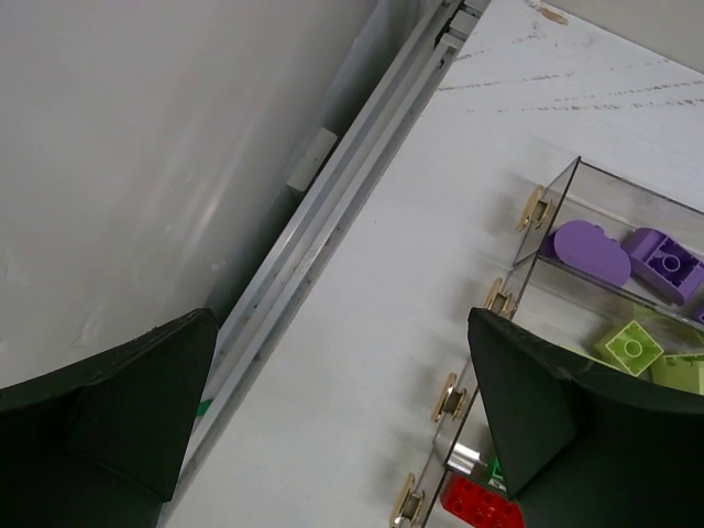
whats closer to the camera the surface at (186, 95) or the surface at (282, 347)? The surface at (186, 95).
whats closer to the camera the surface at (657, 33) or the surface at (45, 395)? The surface at (45, 395).
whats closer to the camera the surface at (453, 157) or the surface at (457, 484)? The surface at (457, 484).
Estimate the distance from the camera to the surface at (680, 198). 0.364 m.
